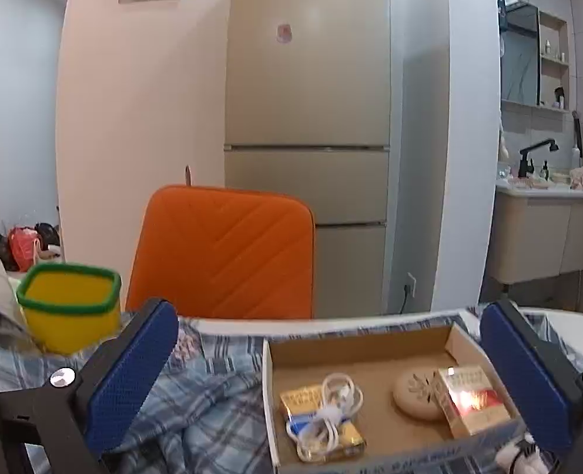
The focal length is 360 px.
please estimate depth for the blue plaid shirt at column 187, row 445
Answer: around 11.0 in
please estimate depth for the round beige disc at column 416, row 395
Answer: around 13.2 in
please estimate depth for the shallow cardboard box at column 364, row 466
Answer: around 9.5 in
please estimate depth for the red-and-white packet at column 469, row 401
Answer: around 11.4 in
please estimate depth for the spot at pixel column 90, row 378
Answer: around 2.8 in
